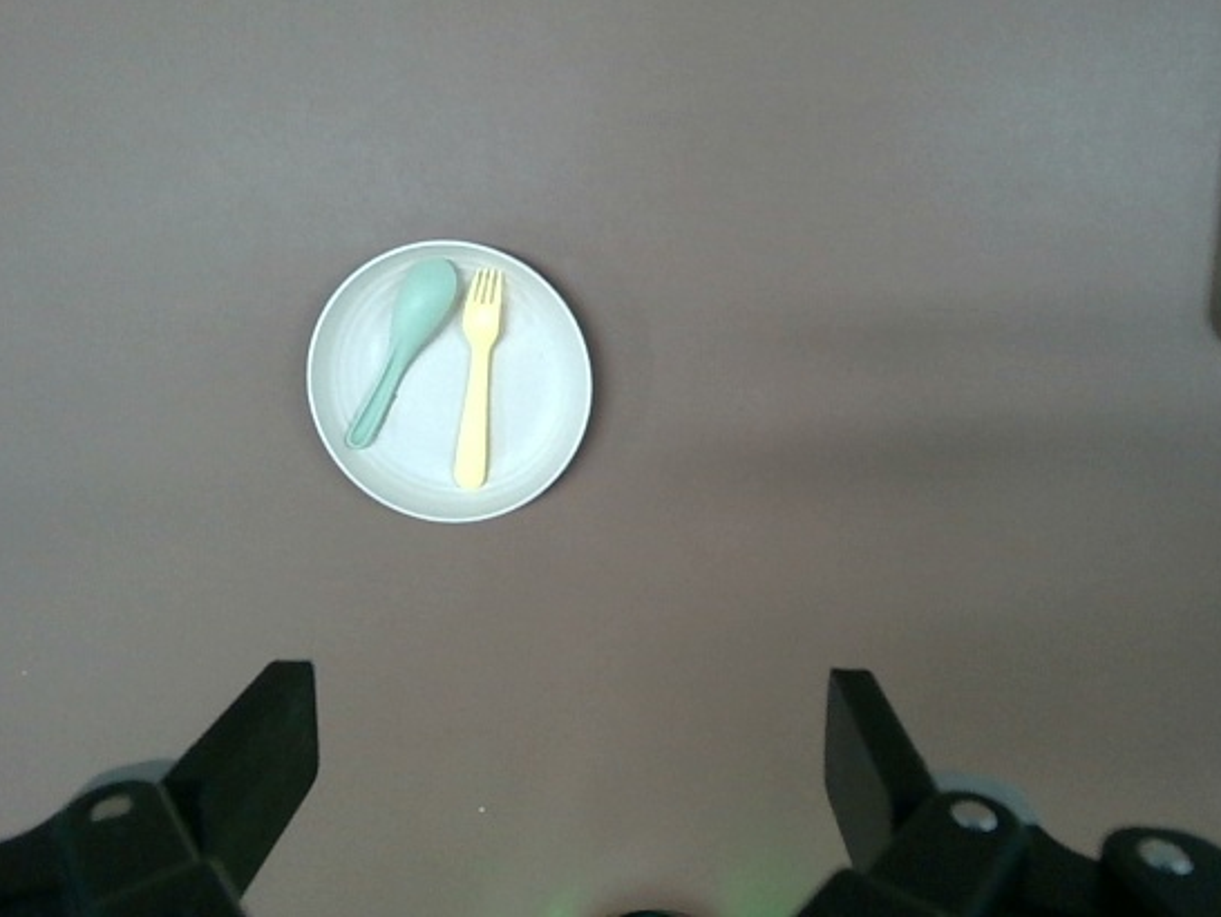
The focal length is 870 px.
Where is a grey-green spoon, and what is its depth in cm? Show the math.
Position in the image: (430, 285)
Edge pixels: (373, 441), (440, 260)
Size in the image = √((440 - 373)² + (441 - 260)²) = 193 px
True size ≈ 14.2 cm
Depth = focal length × true size / size in the image = 870 × 14.2 / 193 = 64.0 cm
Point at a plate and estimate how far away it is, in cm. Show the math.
Position in the image: (540, 356)
Edge pixels: (309, 398), (588, 363)
Size in the image = √((588 - 309)² + (398 - 363)²) = 281 px
True size ≈ 20.0 cm
Depth = focal length × true size / size in the image = 870 × 20.0 / 281 = 61.9 cm
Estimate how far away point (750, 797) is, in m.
0.677
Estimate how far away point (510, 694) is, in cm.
66.8
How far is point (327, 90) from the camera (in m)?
0.595
